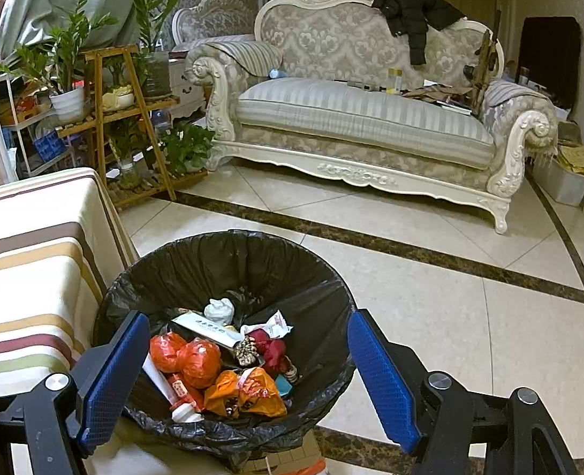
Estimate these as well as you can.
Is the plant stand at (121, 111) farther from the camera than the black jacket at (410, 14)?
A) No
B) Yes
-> A
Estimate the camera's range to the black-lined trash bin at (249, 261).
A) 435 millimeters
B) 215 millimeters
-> A
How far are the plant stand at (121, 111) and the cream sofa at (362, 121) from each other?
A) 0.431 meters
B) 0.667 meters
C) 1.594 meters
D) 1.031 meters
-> D
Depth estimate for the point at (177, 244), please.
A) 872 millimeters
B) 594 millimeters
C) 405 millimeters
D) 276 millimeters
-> C
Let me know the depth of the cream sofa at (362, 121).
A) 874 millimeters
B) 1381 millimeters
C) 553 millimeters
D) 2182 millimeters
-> B
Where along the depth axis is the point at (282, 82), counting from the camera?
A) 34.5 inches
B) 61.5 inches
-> B
